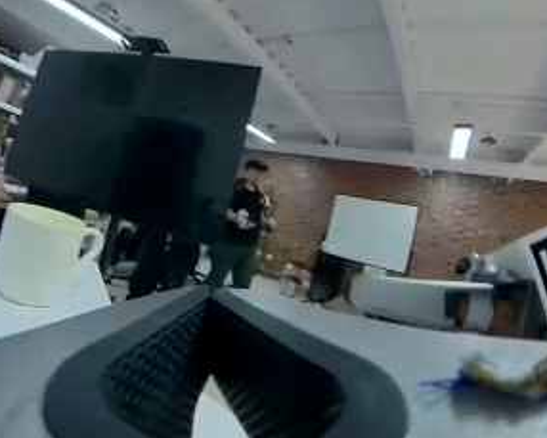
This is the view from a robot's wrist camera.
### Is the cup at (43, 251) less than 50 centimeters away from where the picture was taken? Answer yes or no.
Yes

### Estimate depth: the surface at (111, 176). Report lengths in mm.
I'd estimate 1060 millimeters.

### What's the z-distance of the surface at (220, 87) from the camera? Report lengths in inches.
39.9 inches, roughly.

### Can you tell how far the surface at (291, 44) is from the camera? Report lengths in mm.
It's roughly 2665 millimeters from the lens.

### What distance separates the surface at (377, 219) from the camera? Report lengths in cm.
Somewhere near 410.8 centimeters.

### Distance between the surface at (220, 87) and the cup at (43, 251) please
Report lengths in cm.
95.5 centimeters

